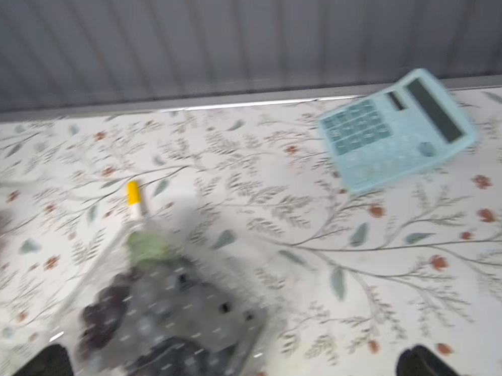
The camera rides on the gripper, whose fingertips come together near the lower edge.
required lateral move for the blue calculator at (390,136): right
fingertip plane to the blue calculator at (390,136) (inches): 12.7
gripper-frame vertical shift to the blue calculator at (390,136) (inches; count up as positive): -2.3
